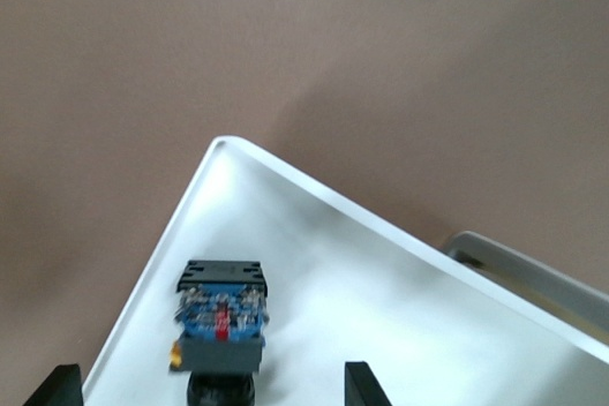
Q1. How far from the camera would you say the button near (219, 361) is in inches? Roughly is fine. Leave out the unit.
A1. 7

